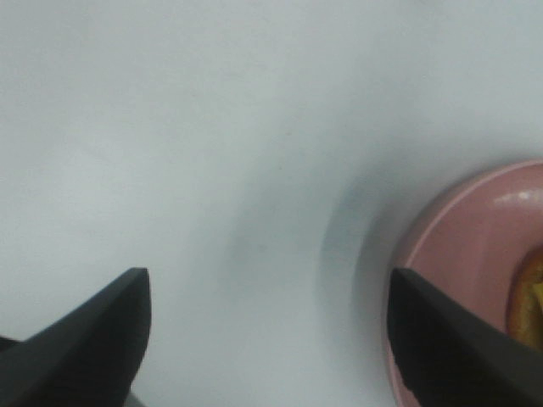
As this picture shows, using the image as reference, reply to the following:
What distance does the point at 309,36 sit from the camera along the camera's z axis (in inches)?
10.25

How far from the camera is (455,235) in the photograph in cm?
26.8

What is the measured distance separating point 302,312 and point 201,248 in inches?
2.90

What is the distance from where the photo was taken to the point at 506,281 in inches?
10.90

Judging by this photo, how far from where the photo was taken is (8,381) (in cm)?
6.4

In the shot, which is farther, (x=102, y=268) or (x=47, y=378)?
(x=102, y=268)

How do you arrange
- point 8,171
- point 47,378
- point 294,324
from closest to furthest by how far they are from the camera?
point 47,378 → point 8,171 → point 294,324

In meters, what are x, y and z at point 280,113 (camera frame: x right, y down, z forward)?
(0.005, -0.045, 0.258)

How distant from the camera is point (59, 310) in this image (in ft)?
0.78

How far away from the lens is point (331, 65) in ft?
0.86

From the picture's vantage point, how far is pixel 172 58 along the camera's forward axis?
0.805 ft

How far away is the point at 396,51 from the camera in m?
0.27

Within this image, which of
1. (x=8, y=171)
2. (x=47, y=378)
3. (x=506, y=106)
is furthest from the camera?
(x=506, y=106)

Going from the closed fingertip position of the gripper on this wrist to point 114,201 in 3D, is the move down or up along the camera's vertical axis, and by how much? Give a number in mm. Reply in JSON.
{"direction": "up", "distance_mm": 23}

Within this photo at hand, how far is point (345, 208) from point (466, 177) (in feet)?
0.28

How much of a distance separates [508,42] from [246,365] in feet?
0.88

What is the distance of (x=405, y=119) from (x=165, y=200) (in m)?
0.16

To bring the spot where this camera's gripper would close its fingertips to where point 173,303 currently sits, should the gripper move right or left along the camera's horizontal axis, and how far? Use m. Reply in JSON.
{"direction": "left", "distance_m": 0.057}

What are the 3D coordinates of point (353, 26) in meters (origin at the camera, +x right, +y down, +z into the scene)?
(0.051, -0.100, 0.265)

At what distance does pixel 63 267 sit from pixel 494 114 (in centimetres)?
28.4

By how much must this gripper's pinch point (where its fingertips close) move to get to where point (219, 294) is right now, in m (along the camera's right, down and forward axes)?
(-0.031, 0.033, 0.132)

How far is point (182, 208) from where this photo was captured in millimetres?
248

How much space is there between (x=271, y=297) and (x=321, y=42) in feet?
0.52

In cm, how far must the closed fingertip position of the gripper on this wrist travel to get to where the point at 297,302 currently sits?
14.6

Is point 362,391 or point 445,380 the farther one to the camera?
point 362,391

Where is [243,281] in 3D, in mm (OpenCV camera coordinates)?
(-17, 57, 255)

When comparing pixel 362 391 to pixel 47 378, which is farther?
pixel 362 391
